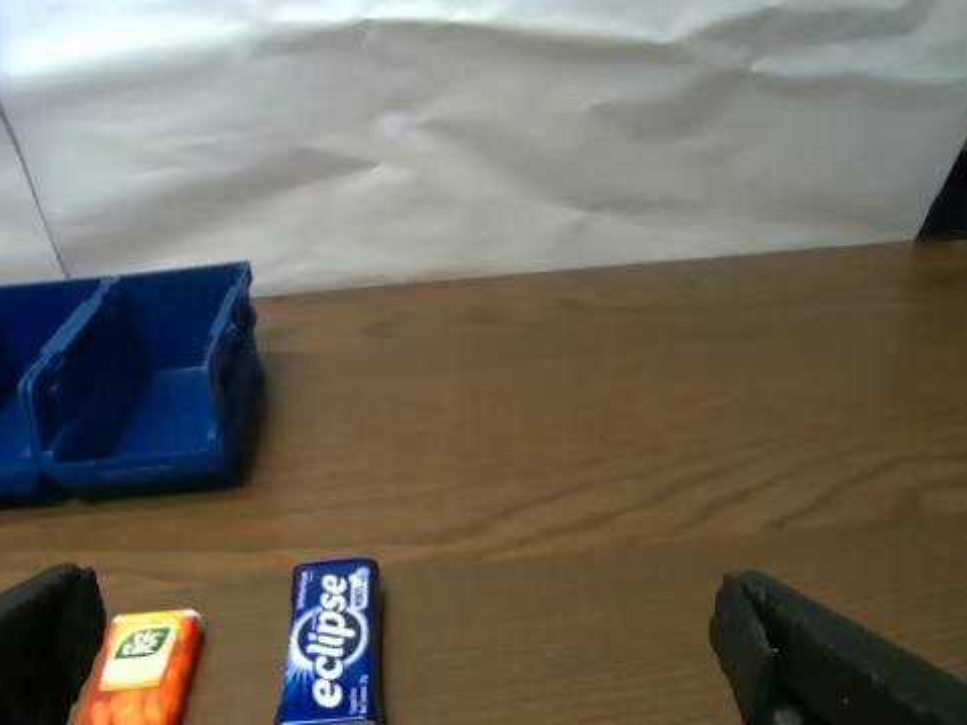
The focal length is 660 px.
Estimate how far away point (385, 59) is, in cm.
50.3
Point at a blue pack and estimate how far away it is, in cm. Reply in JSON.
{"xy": [333, 641], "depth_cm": 26.0}
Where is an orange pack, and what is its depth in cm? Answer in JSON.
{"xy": [142, 677], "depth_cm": 25.9}
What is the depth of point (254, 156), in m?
0.54
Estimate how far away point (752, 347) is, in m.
0.48
